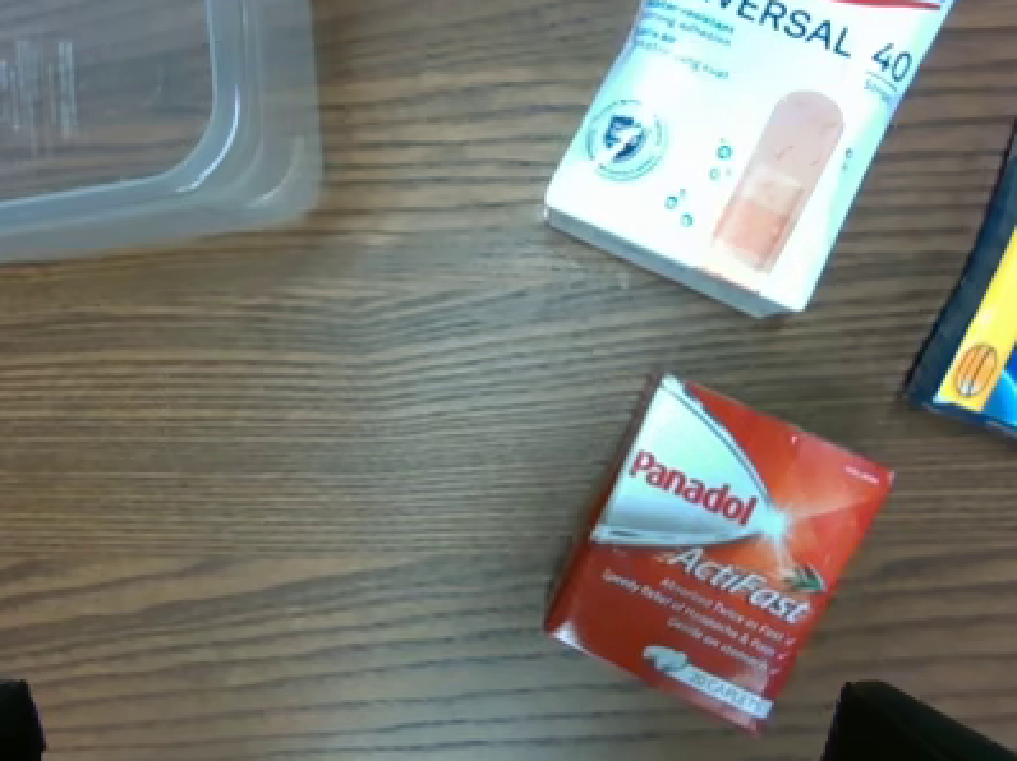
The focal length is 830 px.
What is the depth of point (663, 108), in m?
0.223
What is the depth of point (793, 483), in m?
0.235
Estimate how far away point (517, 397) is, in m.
0.278
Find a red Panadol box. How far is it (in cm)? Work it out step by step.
Position in the image: (716, 550)
Edges: (649, 682), (778, 419)
Apparent span = sqrt((778 - 649)**2 + (682 - 419)**2) = 293 px
True span ~ 8.6 cm
Distance = focal length * true span / apparent span = 830 * 8.6 / 293 = 24.4 cm
